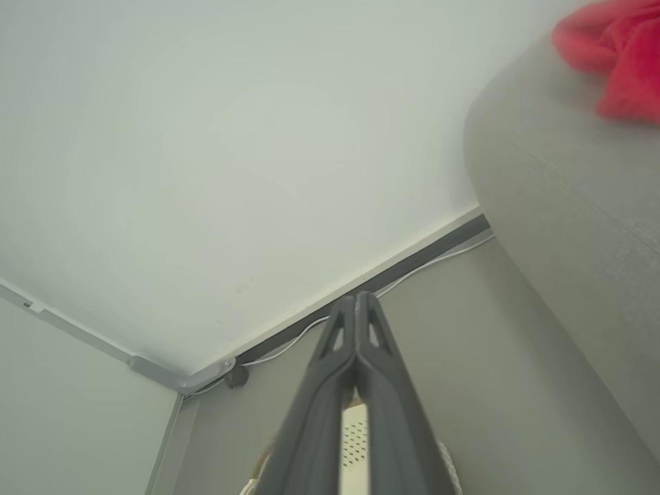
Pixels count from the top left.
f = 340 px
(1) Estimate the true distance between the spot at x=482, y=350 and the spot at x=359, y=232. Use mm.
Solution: ~357 mm.
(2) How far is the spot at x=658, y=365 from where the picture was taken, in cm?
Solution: ~18.5 cm.
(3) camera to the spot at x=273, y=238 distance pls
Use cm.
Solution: ~76.7 cm.
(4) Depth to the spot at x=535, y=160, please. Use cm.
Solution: ~30.1 cm.
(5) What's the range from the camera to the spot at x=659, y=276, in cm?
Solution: ~17.9 cm.
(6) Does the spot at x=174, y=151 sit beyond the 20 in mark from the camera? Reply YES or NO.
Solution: YES.
